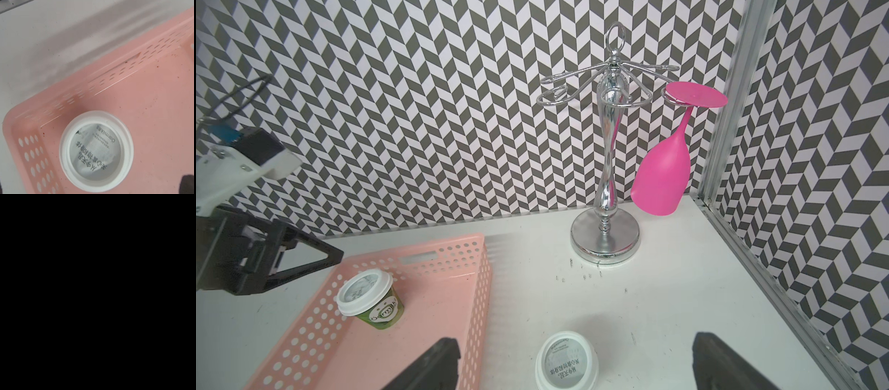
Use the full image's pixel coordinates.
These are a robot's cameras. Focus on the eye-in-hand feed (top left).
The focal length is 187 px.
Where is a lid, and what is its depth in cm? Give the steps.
Location: (95, 154)
Opposite edges: (59, 151), (133, 151)
Span in the image = 133 - 59 = 74 px
Real span ≈ 7.0 cm
Distance from the camera = focal length · real span / span in the image = 187 · 7.0 / 74 = 17.7 cm
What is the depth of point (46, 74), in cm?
28.3
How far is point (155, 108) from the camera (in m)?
0.26
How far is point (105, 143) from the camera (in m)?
0.18
